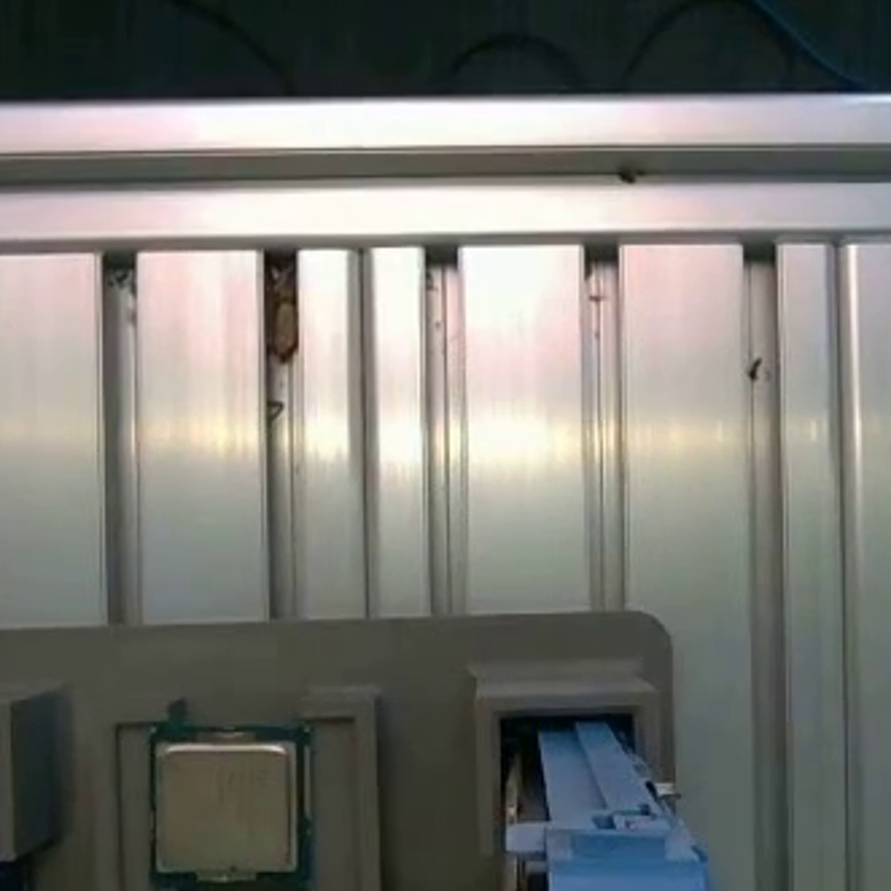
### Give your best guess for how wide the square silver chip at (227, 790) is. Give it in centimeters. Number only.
3.3

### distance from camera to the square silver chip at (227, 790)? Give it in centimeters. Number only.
24.3

